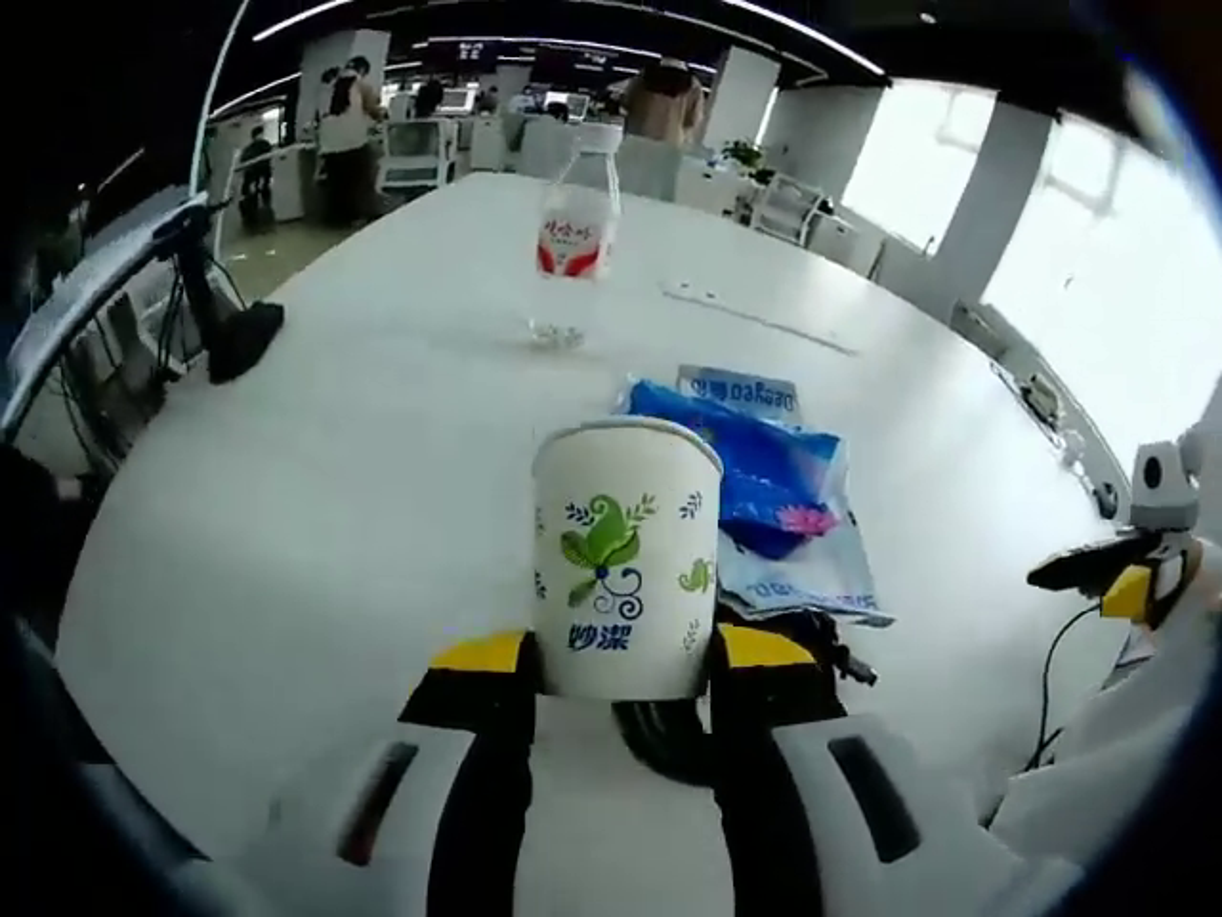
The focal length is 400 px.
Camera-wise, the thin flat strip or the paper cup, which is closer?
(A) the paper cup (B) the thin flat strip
(A) the paper cup
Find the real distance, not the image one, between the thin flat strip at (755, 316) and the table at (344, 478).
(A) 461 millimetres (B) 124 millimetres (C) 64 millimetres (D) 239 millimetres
(A) 461 millimetres
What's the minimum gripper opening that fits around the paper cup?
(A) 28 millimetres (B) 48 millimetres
(B) 48 millimetres
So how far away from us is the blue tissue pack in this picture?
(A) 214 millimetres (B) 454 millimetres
(A) 214 millimetres
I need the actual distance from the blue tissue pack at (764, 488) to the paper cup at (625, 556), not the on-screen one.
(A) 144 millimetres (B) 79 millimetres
(A) 144 millimetres
